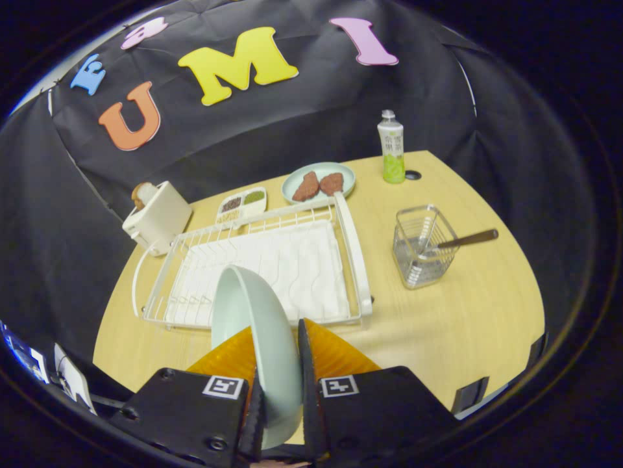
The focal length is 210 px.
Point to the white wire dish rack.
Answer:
(266,266)

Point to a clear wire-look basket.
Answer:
(422, 250)

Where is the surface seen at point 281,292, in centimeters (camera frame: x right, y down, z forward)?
(-5.0, 11.5, 34.1)

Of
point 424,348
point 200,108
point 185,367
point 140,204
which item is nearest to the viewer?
point 424,348

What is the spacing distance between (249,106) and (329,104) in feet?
0.856

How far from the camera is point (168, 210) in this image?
501 mm

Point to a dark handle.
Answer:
(464,240)

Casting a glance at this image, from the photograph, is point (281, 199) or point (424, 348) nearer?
point (424, 348)

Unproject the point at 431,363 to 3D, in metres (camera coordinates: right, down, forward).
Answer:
(0.176, 0.197, 0.194)

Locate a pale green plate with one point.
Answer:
[253,318]

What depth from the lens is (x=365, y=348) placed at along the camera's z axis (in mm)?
242

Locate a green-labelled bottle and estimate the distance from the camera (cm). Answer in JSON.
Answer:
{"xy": [392, 148], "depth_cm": 41.1}

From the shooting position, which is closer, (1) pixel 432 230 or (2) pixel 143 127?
(1) pixel 432 230

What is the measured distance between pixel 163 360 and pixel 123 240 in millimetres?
839

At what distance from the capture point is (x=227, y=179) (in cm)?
73.7

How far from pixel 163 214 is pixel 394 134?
0.635m

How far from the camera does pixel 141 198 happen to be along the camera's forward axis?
0.435m

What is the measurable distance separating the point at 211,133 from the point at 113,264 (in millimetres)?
825

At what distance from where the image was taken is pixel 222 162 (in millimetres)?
676

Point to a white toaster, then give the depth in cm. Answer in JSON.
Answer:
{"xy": [157, 216], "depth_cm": 45.2}

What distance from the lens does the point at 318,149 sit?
2.247 ft

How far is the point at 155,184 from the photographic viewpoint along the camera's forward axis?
0.685 m

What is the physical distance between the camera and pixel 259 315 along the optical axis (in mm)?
103
